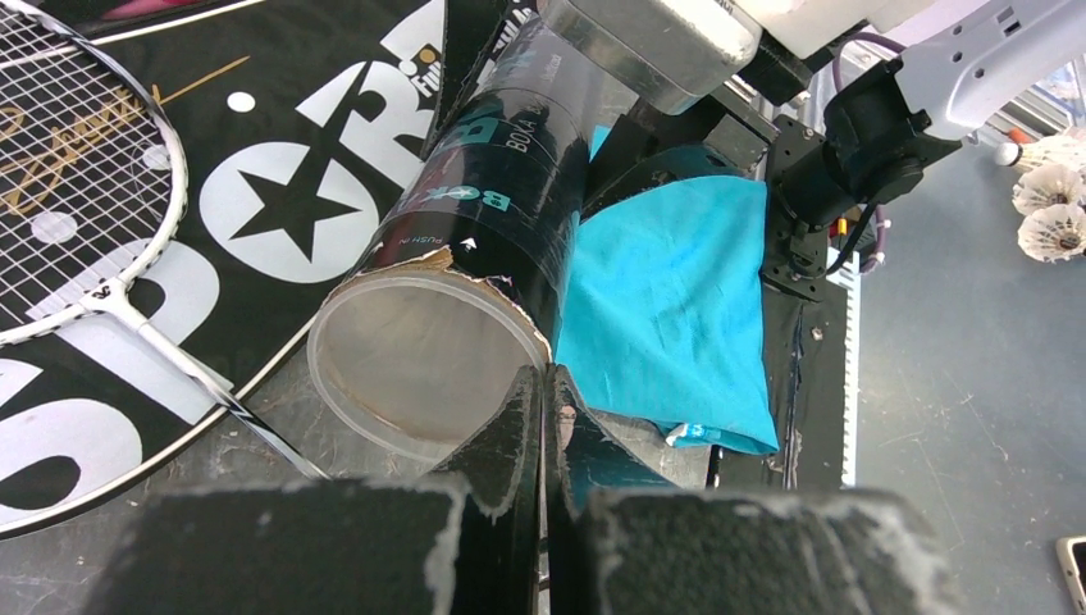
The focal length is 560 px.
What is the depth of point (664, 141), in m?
0.203
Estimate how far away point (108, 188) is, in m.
0.311
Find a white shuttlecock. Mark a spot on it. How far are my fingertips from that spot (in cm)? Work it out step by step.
Where the fingertips would meet: at (544, 378), depth ≈ 14.9 cm
White shuttlecock: at (1053, 227), depth ≈ 63.9 cm
Forward = object depth - fingertip depth = 63.9 - 14.9 = 49.0 cm
Right of the fingertips ≈ 58.6 cm
Down from the fingertips ≈ -11.4 cm
Straight-line distance = √(forward² + right² + down²) = √(49.0² + 58.6² + (-11.4)²) = 77.2 cm
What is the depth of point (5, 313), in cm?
27.3
